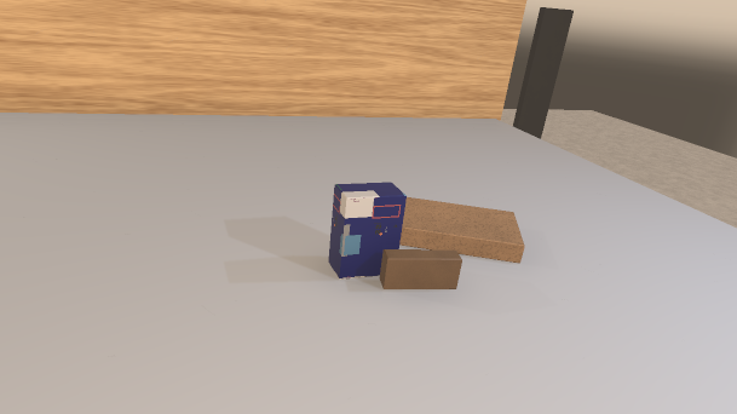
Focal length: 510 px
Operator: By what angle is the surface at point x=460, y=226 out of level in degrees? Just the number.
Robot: 0
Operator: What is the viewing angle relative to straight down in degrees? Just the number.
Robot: 67
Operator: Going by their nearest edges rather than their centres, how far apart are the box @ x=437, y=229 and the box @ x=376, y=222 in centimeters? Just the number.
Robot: 3.1
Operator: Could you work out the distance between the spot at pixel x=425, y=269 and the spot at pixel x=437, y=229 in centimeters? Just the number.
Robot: 7.9
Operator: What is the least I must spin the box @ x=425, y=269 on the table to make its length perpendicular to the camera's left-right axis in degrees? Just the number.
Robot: 77
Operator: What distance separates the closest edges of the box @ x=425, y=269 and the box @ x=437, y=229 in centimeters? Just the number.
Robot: 4.8
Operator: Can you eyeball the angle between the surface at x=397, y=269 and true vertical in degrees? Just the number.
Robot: 0
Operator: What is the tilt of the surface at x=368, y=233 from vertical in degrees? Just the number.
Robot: 0
